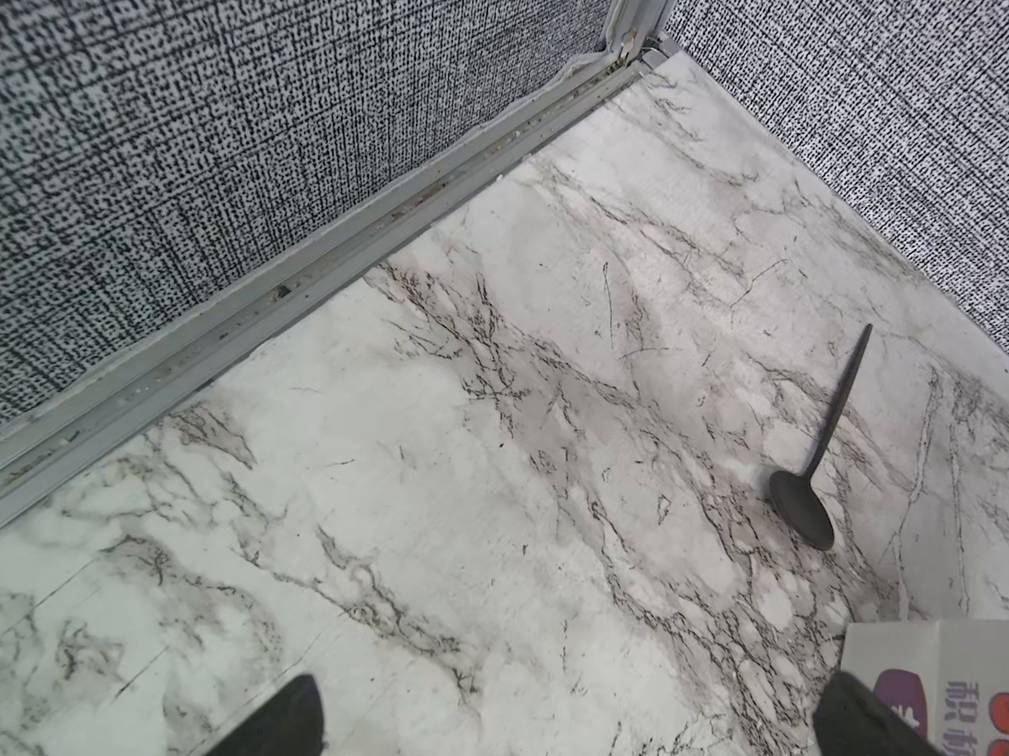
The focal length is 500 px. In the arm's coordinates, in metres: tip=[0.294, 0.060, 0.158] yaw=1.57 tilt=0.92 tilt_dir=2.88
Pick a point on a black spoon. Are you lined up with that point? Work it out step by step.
Black spoon: pixel (803, 506)
Spot straight below the gripper: (453, 672)
Offset right in the picture ≈ 0.199 m
Offset up in the picture ≈ 0.080 m
Picture right, in the arm's axes = (cos(yaw), sin(yaw)) = (cos(1.57), sin(1.57)) = (0.001, 1.000)
Picture up, in the arm's axes = (-sin(yaw), cos(yaw)) = (-1.000, 0.001)
Move = offset right × picture right + offset up × picture up = 0.199 × (0.001, 1.000) + 0.080 × (-1.000, 0.001) = (-0.080, 0.199) m
Target = tip + move = (0.294, 0.060) + (-0.080, 0.199) = (0.214, 0.259) m
Distance to move = √((-0.080)² + 0.199²) = 0.214 m
Lined up (within 0.02 m)? 0.214 ≥ 0.02, so no
